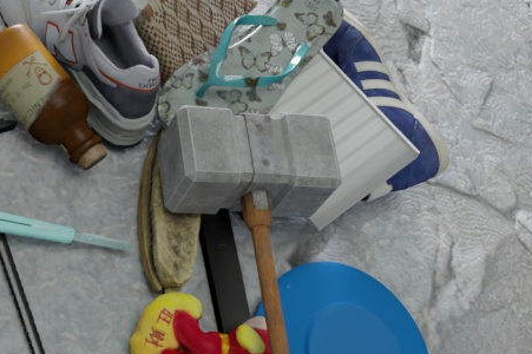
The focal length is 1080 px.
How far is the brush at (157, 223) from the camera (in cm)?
110.1
